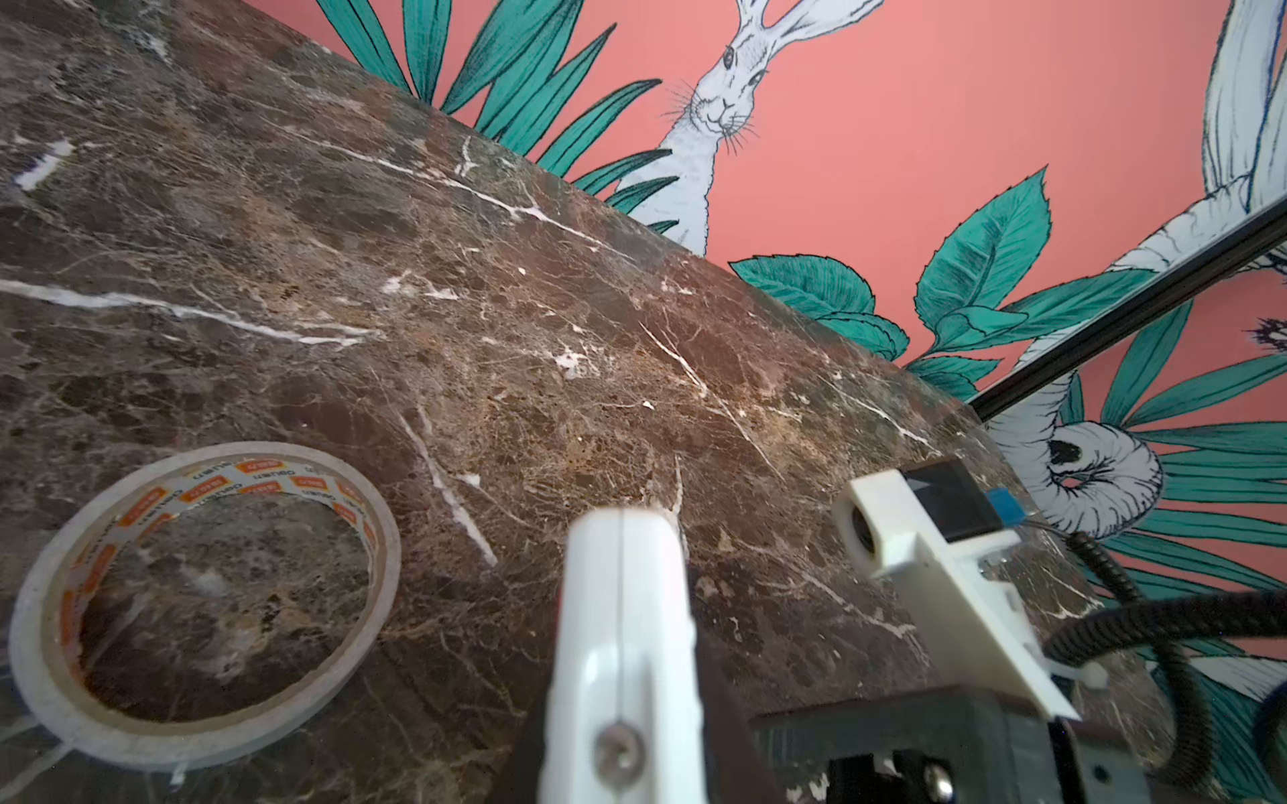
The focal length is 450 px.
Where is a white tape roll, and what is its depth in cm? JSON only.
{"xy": [248, 467], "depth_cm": 16.6}
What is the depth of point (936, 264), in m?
0.61
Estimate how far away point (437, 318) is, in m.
0.28
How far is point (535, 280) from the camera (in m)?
0.35
